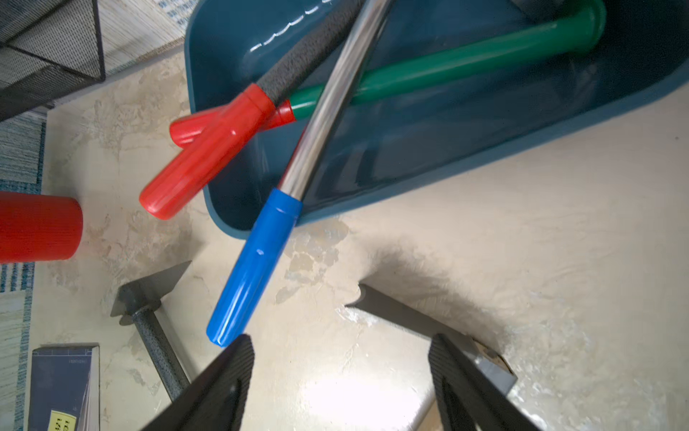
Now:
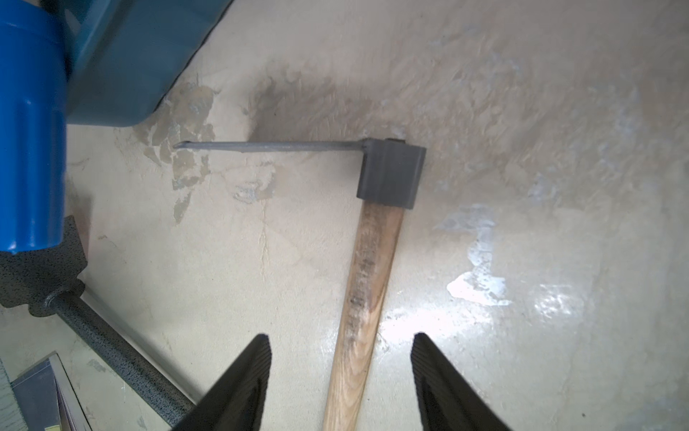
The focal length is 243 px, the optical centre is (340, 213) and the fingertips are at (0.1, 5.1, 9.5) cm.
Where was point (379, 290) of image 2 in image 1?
out of view
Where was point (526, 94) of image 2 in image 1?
[589, 360]
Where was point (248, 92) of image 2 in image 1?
[378, 246]
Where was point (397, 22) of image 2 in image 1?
[509, 265]
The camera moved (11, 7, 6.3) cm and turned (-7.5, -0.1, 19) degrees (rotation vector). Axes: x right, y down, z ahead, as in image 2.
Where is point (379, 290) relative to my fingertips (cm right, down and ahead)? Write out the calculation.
In image 1: out of view, so can't triangulate
Depth: about 14.3 cm
Right of the camera: about 2.3 cm
Down from the camera: about 4.3 cm
From the fingertips = (right, down, depth) - fingertips = (2.3, 4.3, 14.3) - (0.1, 5.1, 9.5) = (2.2, -0.8, 4.8) cm
Would closing now pinch that exact spot? no
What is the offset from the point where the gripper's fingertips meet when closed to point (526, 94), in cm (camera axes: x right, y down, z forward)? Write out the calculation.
In image 1: (589, 360)
Lens distortion: small, but non-square pixels can throw off triangulation
Depth: about 12.6 cm
Right of the camera: about 9.7 cm
Down from the camera: about -5.8 cm
From the fingertips = (right, down, depth) - fingertips = (9.7, -5.8, 12.6) - (0.1, 5.1, 9.5) = (9.6, -10.9, 3.1) cm
Would closing now pinch that exact spot? no
